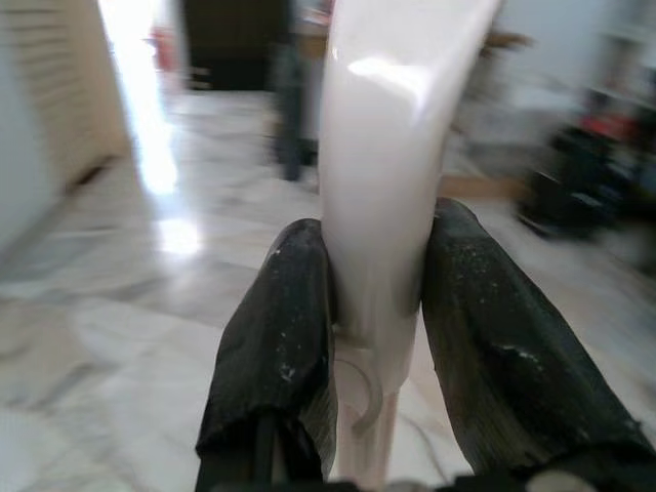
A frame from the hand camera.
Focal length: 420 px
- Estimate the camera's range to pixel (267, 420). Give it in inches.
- The camera is 3.3 inches from pixel (267, 420).
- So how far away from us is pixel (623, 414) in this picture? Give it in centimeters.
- About 7.9 centimeters.
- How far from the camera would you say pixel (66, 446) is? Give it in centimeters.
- It's about 86.4 centimeters away.
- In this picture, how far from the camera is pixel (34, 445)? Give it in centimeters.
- Close to 86.4 centimeters.
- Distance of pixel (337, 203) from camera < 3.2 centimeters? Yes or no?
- no
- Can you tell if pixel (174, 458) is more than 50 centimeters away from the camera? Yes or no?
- yes
